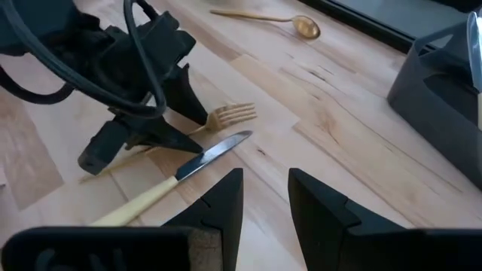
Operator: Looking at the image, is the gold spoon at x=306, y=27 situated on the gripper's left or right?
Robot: right
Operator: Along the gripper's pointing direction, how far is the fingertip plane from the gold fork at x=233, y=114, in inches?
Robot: 8.4 in
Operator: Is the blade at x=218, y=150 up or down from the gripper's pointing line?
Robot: down
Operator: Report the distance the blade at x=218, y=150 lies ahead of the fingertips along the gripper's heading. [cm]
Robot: 17.0 cm
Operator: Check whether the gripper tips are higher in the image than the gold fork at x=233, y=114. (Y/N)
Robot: N
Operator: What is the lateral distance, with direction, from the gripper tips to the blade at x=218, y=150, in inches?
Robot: 1.7 in left
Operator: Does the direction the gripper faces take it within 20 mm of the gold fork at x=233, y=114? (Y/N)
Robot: N
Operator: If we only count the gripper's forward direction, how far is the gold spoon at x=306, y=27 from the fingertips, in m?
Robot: 0.363 m
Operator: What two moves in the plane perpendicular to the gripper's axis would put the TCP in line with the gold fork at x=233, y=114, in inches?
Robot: 1.1 in left, 1.2 in down
